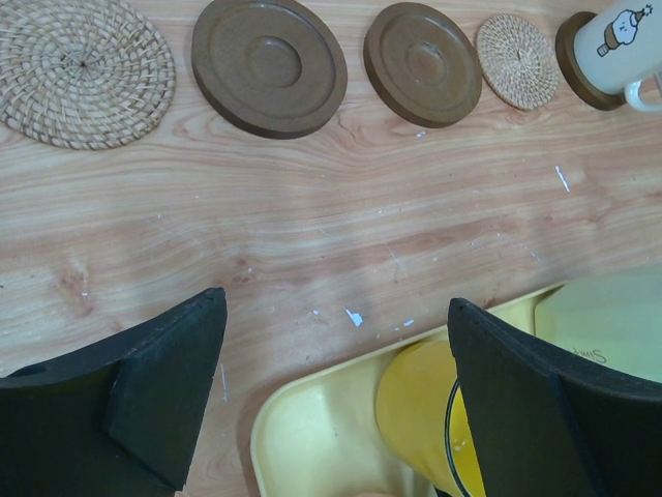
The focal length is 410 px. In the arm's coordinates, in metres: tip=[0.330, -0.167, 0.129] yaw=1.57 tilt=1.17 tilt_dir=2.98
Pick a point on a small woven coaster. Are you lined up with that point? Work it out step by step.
Small woven coaster: pixel (515, 54)
Where the gripper would land if lowered straight down: (272, 326)
Offset right in the image ≈ 0.212 m
Offset up in the image ≈ 0.264 m
Image right, in the arm's axes = (cos(yaw), sin(yaw)) = (cos(1.57), sin(1.57)) = (0.001, 1.000)
Image up, in the arm's axes = (-sin(yaw), cos(yaw)) = (-1.000, 0.001)
Move = offset right × image right + offset up × image up = 0.212 × (0.001, 1.000) + 0.264 × (-1.000, 0.001) = (-0.264, 0.212) m
Goal = tip + move = (0.330, -0.167) + (-0.264, 0.212) = (0.066, 0.045) m
Distance to move = √((-0.264)² + 0.212²) = 0.339 m
Lined up (within 0.02 m)? 0.339 ≥ 0.02, so no
